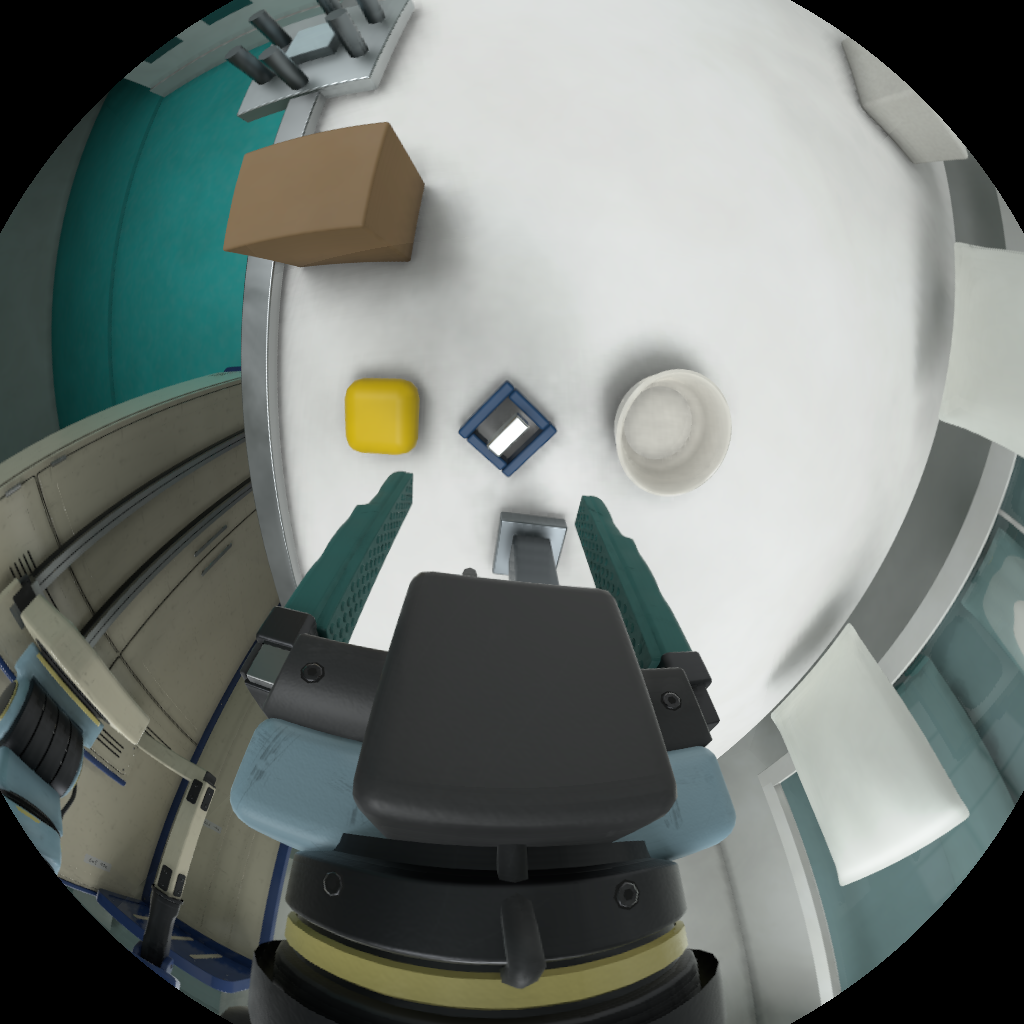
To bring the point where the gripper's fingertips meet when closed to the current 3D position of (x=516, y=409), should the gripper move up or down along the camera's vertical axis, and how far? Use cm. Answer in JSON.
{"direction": "up", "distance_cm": 6.7}

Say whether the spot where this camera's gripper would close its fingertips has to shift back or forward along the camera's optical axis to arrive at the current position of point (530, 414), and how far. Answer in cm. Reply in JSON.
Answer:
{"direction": "forward", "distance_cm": 6.3}

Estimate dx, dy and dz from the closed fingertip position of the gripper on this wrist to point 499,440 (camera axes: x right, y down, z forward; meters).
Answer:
(-0.001, -0.040, 0.057)

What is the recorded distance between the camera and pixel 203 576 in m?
0.606

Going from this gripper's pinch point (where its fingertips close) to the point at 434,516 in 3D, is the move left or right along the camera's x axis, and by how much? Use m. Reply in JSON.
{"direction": "left", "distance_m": 0.056}

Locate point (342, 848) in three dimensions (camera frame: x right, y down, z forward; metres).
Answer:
(-0.021, 0.043, 0.026)

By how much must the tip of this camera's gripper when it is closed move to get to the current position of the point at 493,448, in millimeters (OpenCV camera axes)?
(-5, -35, 60)

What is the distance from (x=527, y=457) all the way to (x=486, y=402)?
0.159ft

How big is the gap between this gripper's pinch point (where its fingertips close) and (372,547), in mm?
73

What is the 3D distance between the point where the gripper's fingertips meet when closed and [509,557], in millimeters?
123

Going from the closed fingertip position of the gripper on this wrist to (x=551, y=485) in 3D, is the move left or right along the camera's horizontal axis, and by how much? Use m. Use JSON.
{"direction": "right", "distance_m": 0.038}

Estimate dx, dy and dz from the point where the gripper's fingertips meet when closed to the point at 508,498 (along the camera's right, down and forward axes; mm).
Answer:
(5, -4, 109)

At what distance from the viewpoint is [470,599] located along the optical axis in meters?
0.046

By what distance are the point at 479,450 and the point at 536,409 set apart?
0.049m

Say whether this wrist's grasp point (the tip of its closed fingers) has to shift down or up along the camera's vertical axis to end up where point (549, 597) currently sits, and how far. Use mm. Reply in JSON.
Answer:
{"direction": "down", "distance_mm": 18}

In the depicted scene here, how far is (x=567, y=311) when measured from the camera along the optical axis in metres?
0.212

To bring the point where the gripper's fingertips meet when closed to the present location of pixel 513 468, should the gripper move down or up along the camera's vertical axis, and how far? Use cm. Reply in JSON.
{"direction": "up", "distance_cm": 2.5}

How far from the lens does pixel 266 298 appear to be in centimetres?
17.9

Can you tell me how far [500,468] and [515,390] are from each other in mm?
57

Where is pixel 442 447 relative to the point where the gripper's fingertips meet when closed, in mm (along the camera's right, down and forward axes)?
(-44, -42, 88)
